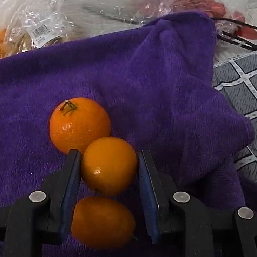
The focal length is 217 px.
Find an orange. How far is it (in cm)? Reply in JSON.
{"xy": [108, 165], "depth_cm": 9.5}
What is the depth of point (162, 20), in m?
0.208
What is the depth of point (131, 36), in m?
0.209
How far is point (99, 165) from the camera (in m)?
0.096
